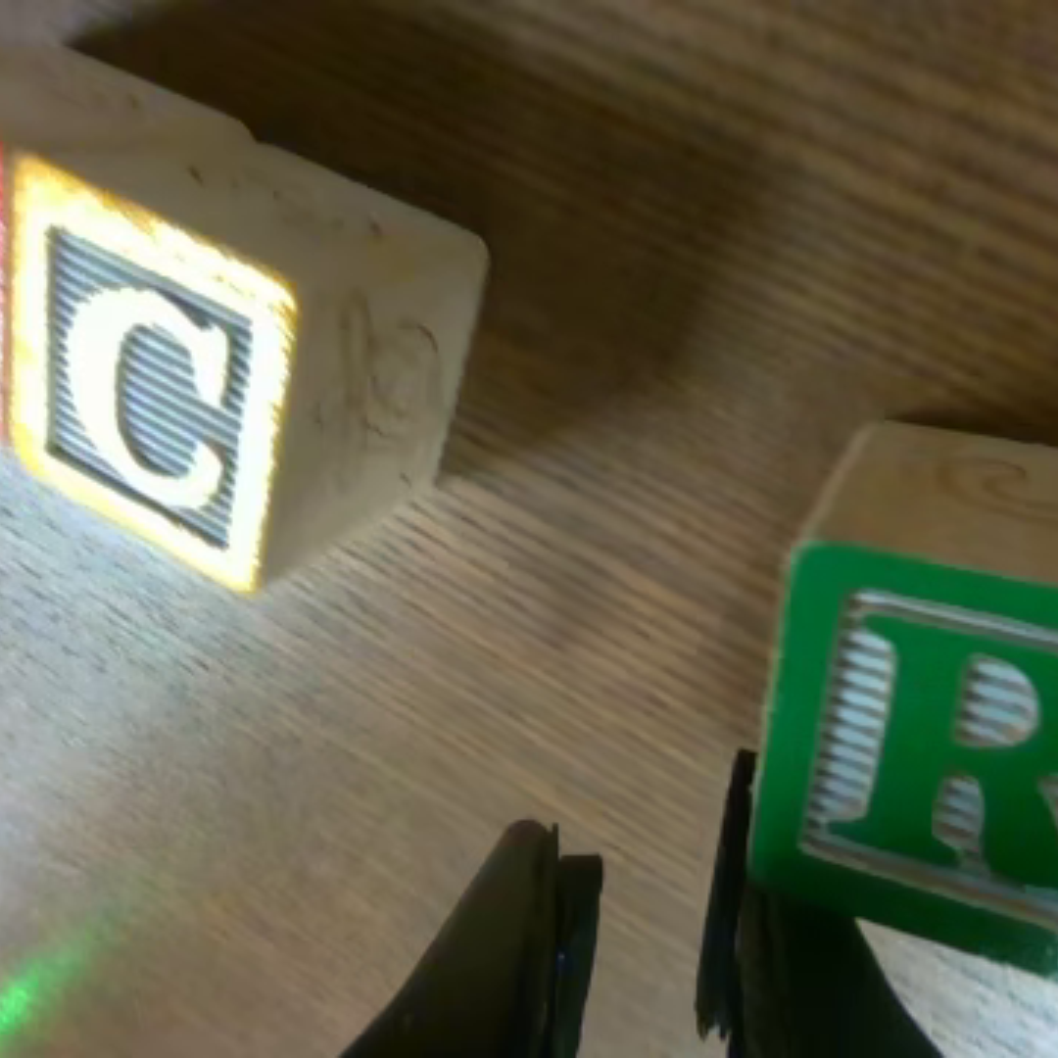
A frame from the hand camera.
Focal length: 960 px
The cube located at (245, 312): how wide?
I'd put it at 0.041 m.
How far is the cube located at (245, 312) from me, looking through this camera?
About 0.073 m.
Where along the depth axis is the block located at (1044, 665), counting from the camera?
I'd estimate 0.061 m.
